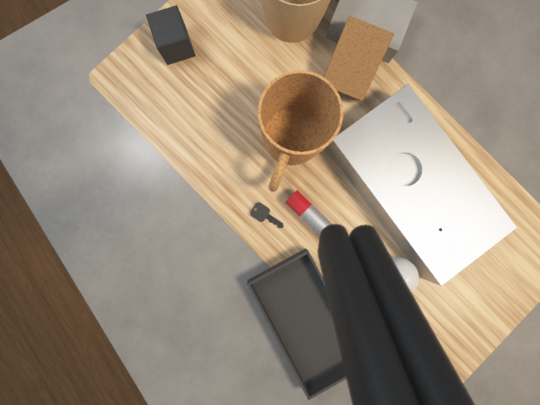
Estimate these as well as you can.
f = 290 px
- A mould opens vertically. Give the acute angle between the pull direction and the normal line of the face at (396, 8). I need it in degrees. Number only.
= 0
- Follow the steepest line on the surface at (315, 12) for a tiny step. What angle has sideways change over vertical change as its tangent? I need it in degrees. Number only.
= 3
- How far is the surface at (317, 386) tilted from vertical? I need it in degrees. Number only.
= 2
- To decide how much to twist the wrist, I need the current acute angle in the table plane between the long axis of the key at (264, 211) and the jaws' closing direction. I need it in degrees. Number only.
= 32
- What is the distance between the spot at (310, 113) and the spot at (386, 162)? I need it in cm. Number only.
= 10
